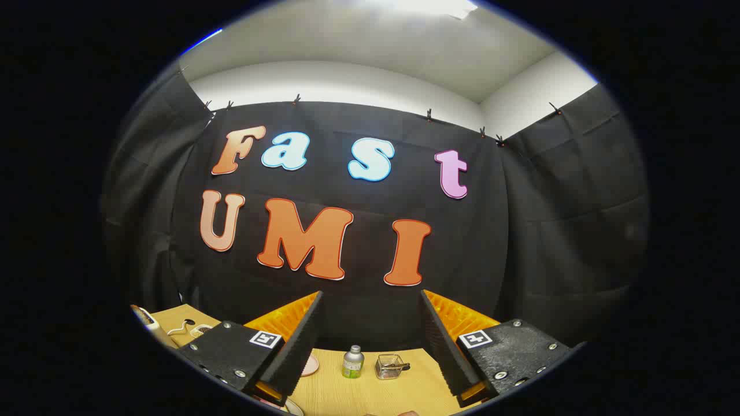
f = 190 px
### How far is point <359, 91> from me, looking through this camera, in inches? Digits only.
57.5

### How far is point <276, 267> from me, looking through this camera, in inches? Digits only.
24.8

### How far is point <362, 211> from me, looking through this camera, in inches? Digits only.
28.3

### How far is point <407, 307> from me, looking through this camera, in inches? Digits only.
25.7

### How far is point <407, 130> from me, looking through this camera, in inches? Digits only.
34.2

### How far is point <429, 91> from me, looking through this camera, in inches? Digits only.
66.5

